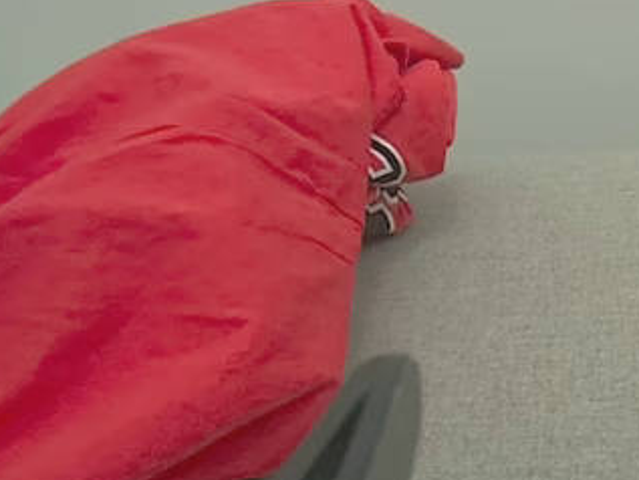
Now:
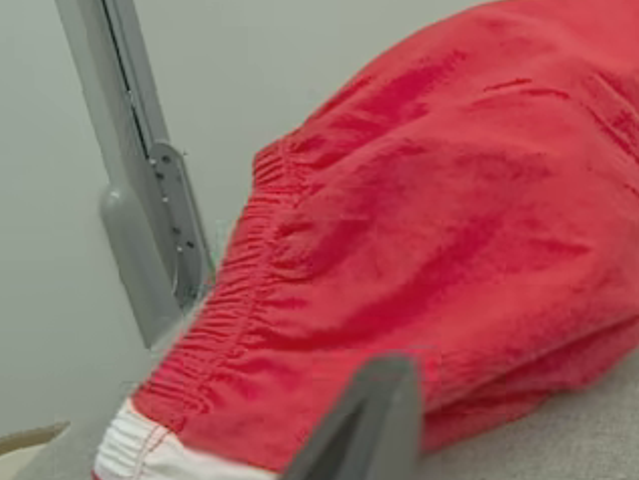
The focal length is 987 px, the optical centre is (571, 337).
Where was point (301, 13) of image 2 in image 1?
[20, 39]
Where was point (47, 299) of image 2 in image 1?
out of view
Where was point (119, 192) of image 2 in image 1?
out of view
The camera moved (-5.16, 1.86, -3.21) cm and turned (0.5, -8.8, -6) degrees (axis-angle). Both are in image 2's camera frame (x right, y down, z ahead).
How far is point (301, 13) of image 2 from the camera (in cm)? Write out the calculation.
Same point in image 1: (20, 39)
Lens distortion: too large to triangulate
Depth ≈ 88.1 cm
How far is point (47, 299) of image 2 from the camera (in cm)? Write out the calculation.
Same point in image 1: out of view, so can't triangulate
Depth ≈ 78.9 cm
